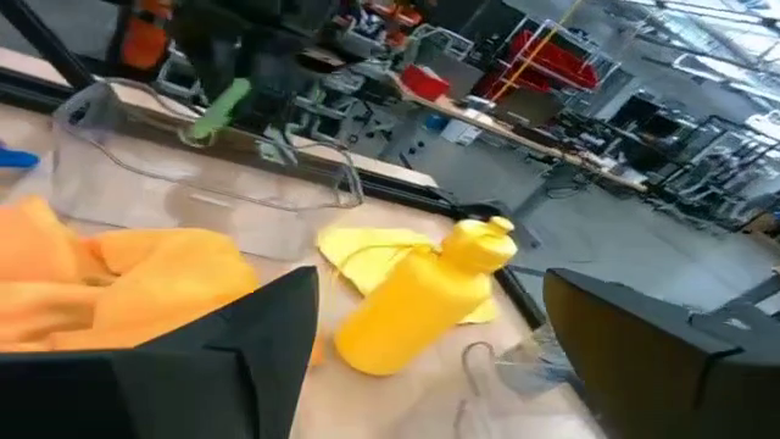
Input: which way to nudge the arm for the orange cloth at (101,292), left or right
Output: left
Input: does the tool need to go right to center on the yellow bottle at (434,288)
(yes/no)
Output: yes
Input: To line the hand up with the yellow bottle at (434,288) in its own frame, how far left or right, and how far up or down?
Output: right: 0.024 m and down: 0.108 m
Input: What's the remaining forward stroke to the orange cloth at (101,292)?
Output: 0.163 m
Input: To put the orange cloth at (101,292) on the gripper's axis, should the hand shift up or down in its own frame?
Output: down
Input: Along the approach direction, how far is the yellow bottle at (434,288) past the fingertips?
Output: 0.186 m
